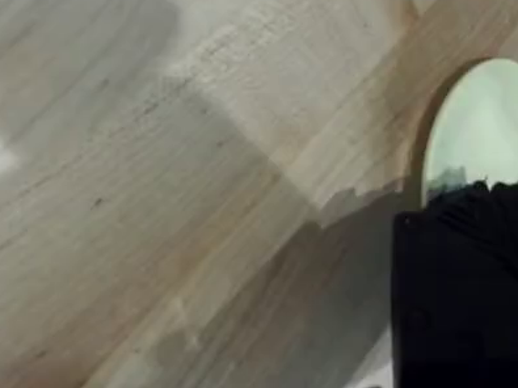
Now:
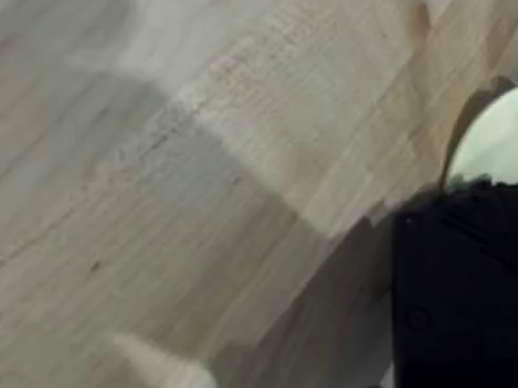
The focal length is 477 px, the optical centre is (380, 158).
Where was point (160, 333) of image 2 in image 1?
[153, 262]
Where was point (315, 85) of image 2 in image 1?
[294, 67]
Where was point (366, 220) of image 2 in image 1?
[350, 190]
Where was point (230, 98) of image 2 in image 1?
[213, 75]
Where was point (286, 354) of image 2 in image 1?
[269, 297]
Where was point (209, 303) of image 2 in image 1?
[196, 243]
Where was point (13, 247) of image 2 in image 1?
[35, 179]
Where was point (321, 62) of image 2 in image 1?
[301, 47]
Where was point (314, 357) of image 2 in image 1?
[297, 304]
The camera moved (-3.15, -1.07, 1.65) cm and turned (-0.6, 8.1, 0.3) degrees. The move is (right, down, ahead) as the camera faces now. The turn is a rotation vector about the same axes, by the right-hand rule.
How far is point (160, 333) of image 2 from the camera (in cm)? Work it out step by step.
Same point in image 1: (153, 262)
Lens distortion: small
Corrected for the turn = (153, 262) rotated by (0.6, -8.1, -0.3) degrees = (65, 267)
Parallax in x = 65 − 160 = -95 px
Pixels from centre = 65 − 380 = -315 px
Depth = (focal length × move right − pixels from centre × move ahead) ÷ parallax = (477 × (-3.15) − (-315) × 1.65) ÷ (-95) = (-1502.55 − (-519.75)) ÷ (-95) = -982.8 ÷ (-95) = 10.3 cm
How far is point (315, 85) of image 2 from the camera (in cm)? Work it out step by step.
Same point in image 1: (294, 67)
Lens distortion: small
Corrected for the turn = (294, 67) rotated by (0.6, -8.1, -0.3) degrees = (221, 59)
Parallax in x = 221 − 315 = -94 px
Pixels from centre = 221 − 380 = -159 px
Depth = (focal length × move right − pixels from centre × move ahead) ÷ parallax = (477 × (-3.15) − (-159) × 1.65) ÷ (-94) = (-1502.55 − (-262.35)) ÷ (-94) = -1240.2 ÷ (-94) = 13.2 cm
